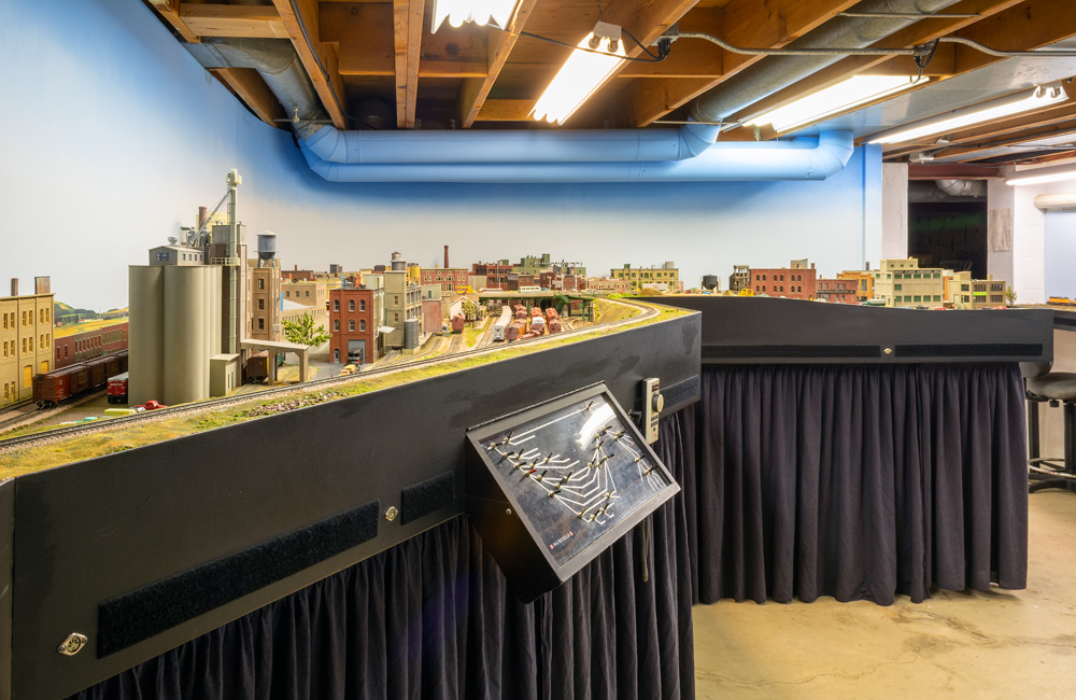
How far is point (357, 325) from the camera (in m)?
1.79
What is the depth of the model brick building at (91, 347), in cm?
149.1
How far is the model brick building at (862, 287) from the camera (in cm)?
624.2
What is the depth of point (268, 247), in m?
1.77
